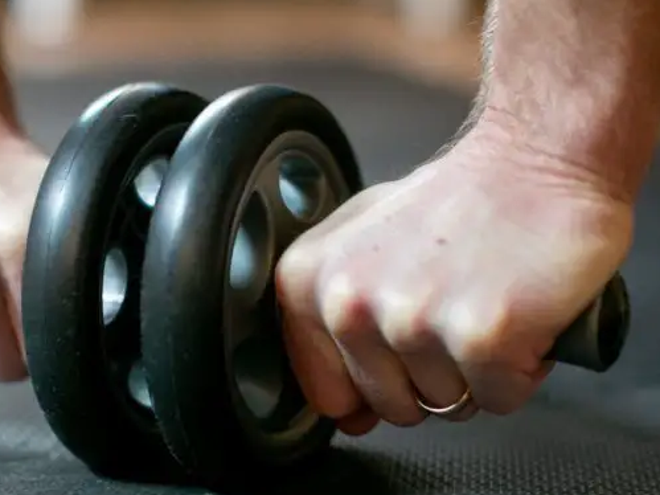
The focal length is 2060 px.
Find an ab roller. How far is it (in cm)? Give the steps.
Pixel: (197, 283)
Edge pixels: (21, 295), (619, 275)
Span in pixels = sqrt((619 - 21)**2 + (295 - 275)**2) = 598 px
Physical span ~ 23.6 cm
Distance = focal length * physical span / span in pixels = 2060 * 23.6 / 598 = 81.3 cm
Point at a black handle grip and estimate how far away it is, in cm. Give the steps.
Pixel: (597, 331)
Edge pixels: (572, 364), (627, 286)
Span in pixels = sqrt((627 - 572)**2 + (364 - 286)**2) = 95 px
Physical span ~ 3.8 cm
Distance = focal length * physical span / span in pixels = 2060 * 3.8 / 95 = 82.4 cm
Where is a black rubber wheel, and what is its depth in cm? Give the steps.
Pixel: (232, 285)
Edge pixels: (212, 483), (261, 85)
Span in pixels = sqrt((261 - 212)**2 + (483 - 85)**2) = 401 px
Physical span ~ 15.7 cm
Distance = focal length * physical span / span in pixels = 2060 * 15.7 / 401 = 80.7 cm
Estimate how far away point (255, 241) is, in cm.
83.6
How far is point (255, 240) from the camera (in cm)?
83.6
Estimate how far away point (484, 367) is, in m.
0.793
